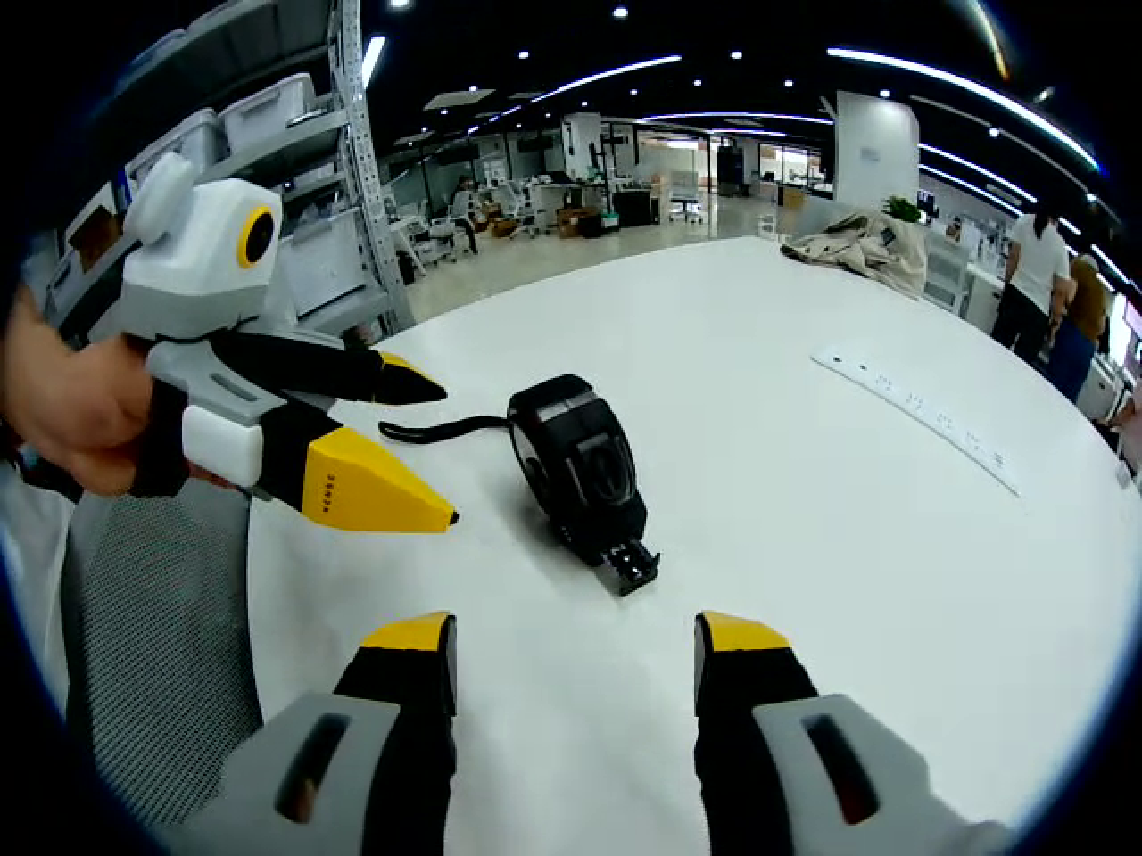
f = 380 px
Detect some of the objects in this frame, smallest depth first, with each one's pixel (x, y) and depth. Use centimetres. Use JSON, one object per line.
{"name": "black tape measure", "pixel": [573, 453], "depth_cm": 17.5}
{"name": "white plastic storage bin", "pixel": [322, 261], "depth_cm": 82.5}
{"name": "cardboard box", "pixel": [568, 220], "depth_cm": 400.4}
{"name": "white office chair", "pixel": [514, 198], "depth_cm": 427.6}
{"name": "white office chair", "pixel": [684, 200], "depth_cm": 458.4}

